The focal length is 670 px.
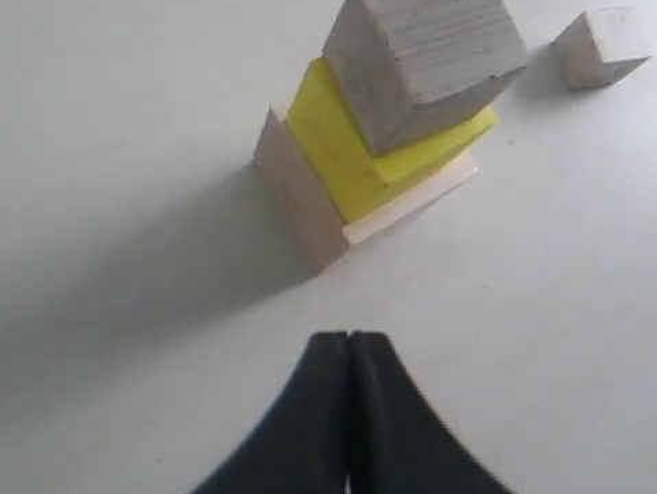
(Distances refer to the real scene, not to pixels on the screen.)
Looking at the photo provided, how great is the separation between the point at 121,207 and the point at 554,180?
27.1cm

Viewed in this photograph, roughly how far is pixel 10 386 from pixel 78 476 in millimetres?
56

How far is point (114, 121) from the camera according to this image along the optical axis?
0.386m

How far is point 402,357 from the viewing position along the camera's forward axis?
0.392m

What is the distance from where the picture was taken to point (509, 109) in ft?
1.457

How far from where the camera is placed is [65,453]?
0.345 metres

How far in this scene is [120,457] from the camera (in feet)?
1.147

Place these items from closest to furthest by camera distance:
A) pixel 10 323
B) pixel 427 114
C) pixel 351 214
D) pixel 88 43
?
pixel 427 114
pixel 351 214
pixel 10 323
pixel 88 43

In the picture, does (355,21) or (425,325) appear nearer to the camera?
(355,21)

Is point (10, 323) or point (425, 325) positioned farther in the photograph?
point (425, 325)

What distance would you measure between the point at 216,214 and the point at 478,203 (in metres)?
0.163

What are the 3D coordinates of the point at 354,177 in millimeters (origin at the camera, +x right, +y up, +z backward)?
(11, 29, -284)

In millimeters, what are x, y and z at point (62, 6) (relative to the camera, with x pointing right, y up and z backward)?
(-156, 141, -395)

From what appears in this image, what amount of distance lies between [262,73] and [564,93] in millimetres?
208

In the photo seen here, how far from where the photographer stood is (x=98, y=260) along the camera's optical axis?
14.47 inches

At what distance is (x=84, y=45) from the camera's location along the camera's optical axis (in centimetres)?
39.3

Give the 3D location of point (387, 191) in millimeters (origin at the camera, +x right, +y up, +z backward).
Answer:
(25, 23, -281)

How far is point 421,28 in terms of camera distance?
225 millimetres

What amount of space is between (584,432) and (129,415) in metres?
0.259

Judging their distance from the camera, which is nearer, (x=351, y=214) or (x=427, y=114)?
(x=427, y=114)

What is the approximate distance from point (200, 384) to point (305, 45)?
0.702 feet

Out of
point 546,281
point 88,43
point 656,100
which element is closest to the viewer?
point 88,43

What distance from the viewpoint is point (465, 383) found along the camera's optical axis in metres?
0.397
